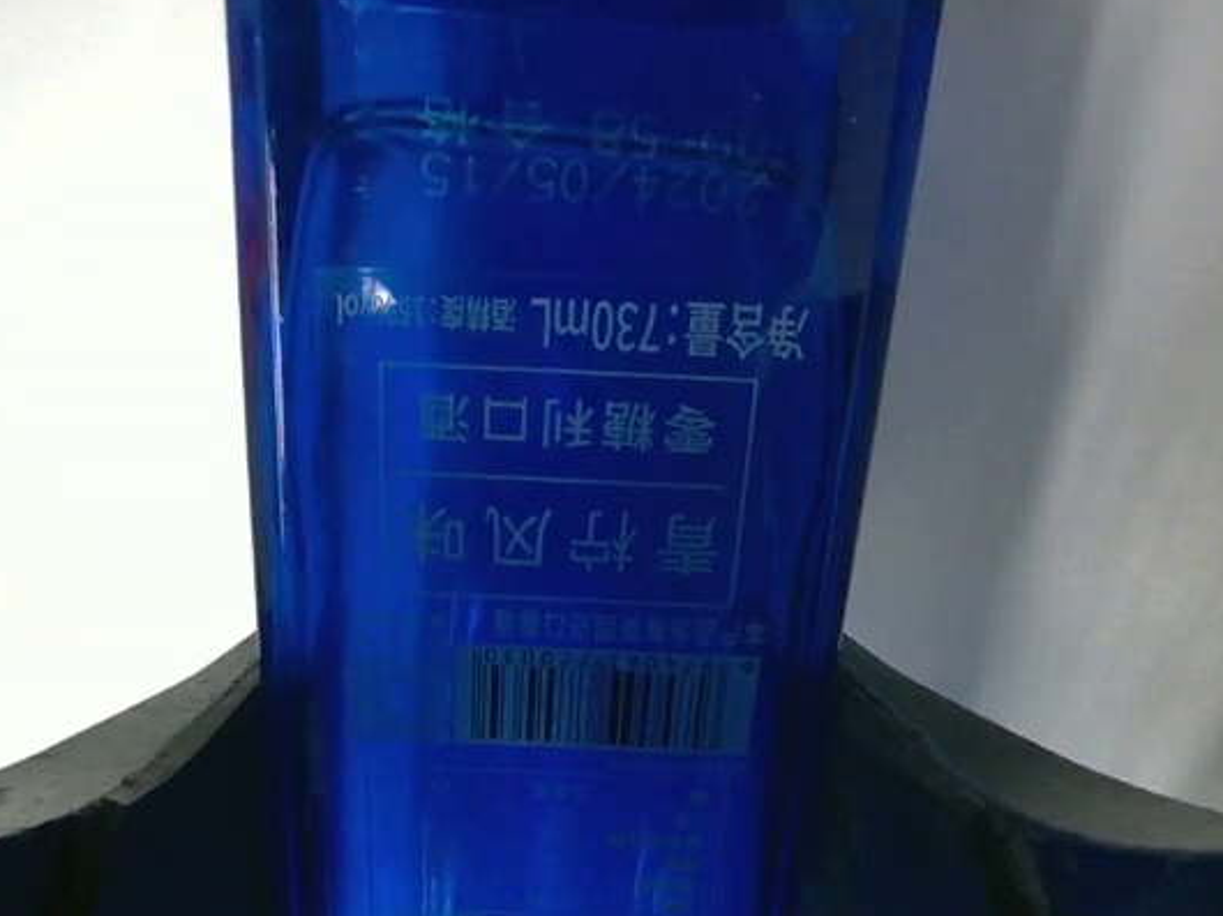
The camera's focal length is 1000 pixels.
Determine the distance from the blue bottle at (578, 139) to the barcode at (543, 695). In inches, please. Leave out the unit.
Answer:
2.0
